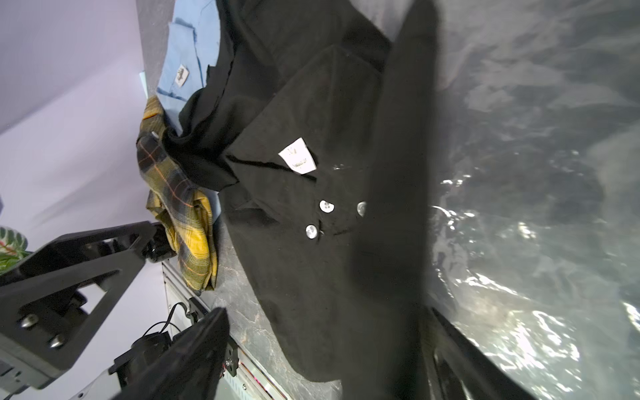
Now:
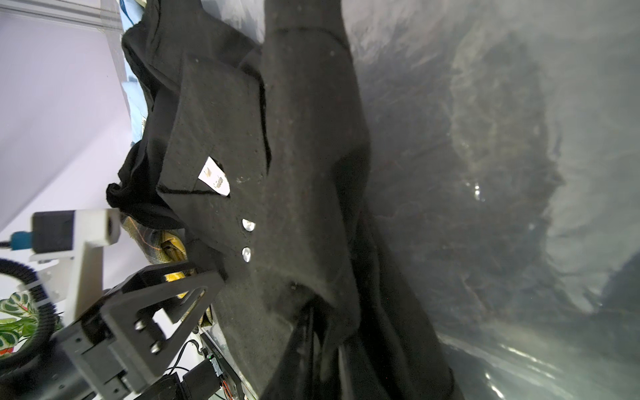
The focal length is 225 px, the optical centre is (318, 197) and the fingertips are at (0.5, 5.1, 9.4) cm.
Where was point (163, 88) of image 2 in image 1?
[245, 46]
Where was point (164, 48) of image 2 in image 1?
[263, 7]
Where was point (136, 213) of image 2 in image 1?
[186, 165]
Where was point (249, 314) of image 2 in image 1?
[300, 284]
